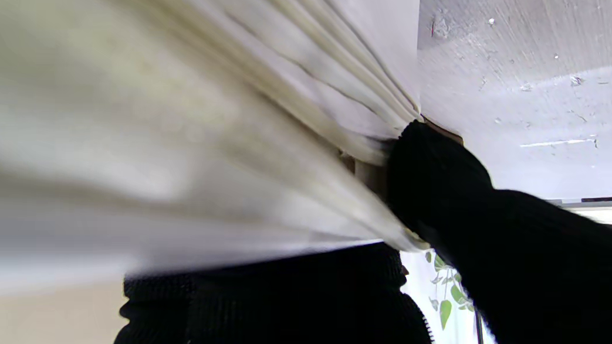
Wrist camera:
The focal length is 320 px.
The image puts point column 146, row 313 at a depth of 0.07 m.
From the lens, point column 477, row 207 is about 0.07 m away.
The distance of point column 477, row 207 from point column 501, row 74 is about 0.18 m.
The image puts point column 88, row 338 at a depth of 0.28 m.
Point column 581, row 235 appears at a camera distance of 0.06 m.
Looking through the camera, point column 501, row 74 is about 0.21 m away.
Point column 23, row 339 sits 0.25 m from the camera.
